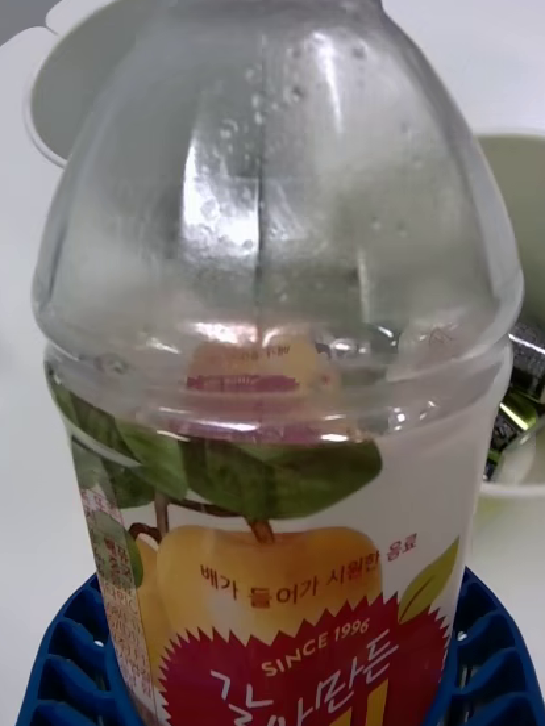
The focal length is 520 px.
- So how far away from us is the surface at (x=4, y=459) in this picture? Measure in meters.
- 0.503 m.
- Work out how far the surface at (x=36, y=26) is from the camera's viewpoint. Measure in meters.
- 0.899 m.
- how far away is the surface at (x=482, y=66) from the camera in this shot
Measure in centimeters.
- 61.4 cm.
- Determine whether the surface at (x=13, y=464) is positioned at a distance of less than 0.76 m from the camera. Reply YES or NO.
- YES.
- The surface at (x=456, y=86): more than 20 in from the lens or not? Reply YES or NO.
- YES.
